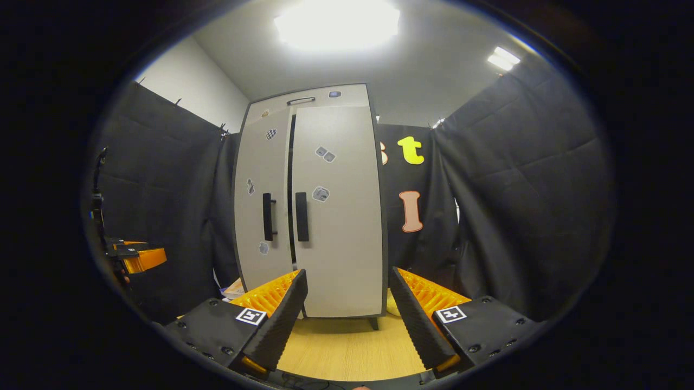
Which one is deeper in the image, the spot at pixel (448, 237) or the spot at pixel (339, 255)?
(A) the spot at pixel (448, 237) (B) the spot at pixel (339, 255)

A

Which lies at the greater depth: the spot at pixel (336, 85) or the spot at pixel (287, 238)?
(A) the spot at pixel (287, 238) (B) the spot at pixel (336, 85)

B

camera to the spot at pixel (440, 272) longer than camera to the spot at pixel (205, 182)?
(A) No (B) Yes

B

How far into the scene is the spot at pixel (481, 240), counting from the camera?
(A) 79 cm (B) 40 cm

A

